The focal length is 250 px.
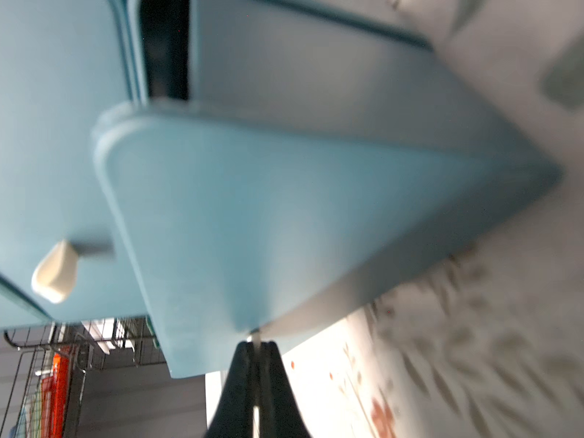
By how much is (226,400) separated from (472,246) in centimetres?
7.1

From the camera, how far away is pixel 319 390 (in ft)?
0.417

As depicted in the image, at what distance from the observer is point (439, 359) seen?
0.072 m

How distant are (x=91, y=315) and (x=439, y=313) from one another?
181 millimetres

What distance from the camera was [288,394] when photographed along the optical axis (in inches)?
2.77

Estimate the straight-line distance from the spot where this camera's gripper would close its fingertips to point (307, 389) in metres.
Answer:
0.060

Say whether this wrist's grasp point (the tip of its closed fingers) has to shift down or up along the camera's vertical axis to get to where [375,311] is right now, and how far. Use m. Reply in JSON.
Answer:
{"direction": "up", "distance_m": 0.018}

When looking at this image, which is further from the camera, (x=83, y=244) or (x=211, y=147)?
(x=83, y=244)

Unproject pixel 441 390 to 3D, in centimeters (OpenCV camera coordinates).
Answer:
(3.9, 4.2, 7.1)

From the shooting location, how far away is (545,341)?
0.178 feet

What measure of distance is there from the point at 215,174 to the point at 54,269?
81 millimetres

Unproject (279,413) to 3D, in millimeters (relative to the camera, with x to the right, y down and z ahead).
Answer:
(-4, 47, 65)

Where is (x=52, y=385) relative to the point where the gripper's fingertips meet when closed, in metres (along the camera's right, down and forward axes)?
(-0.424, 0.234, 0.302)

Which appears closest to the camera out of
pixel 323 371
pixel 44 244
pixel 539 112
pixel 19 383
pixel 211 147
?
pixel 211 147

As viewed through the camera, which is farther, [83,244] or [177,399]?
[177,399]

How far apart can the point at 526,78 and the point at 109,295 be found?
17.4cm

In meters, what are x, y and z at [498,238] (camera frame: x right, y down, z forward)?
(0.045, 0.004, 0.061)

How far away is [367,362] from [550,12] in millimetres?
99

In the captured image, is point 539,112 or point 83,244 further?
point 83,244

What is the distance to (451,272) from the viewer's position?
0.227 ft

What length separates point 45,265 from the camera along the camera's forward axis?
74 millimetres

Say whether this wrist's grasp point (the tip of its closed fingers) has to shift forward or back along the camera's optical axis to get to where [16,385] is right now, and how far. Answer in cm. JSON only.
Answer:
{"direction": "forward", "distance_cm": 36.6}

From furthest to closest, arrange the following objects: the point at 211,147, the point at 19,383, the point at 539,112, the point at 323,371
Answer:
the point at 19,383, the point at 323,371, the point at 539,112, the point at 211,147

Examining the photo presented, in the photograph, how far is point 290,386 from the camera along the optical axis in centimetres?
7.3

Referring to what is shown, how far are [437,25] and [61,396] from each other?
0.668m

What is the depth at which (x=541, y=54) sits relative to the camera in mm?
55

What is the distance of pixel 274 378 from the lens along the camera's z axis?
75 millimetres
